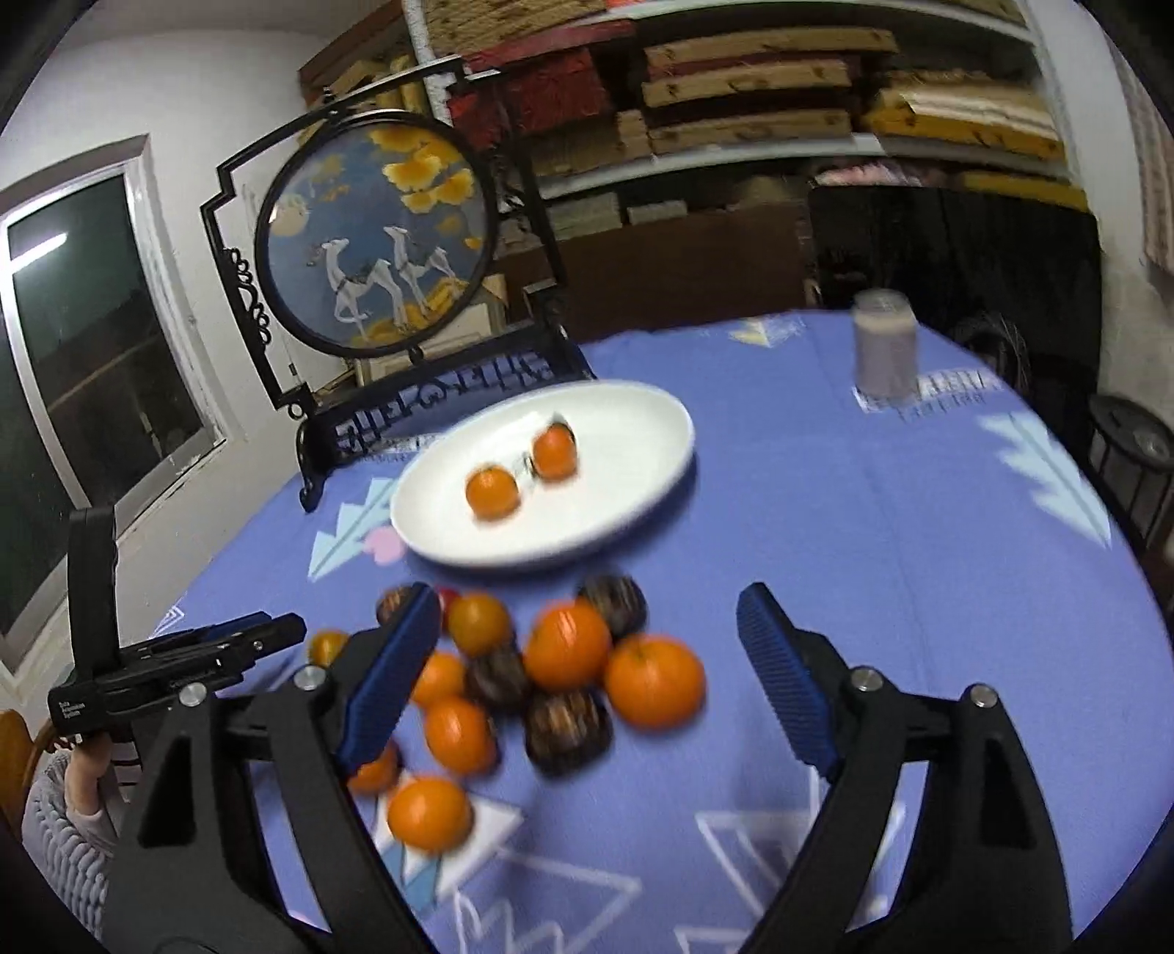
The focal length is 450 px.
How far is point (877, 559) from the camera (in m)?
0.22
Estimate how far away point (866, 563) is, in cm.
21.9
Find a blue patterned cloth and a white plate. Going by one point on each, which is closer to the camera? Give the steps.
Blue patterned cloth: at (935, 534), depth ≈ 21.3 cm
White plate: at (633, 432), depth ≈ 40.1 cm
Compare the depths: 21.3 < 40.1
Answer: blue patterned cloth
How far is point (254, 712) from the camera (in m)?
0.06
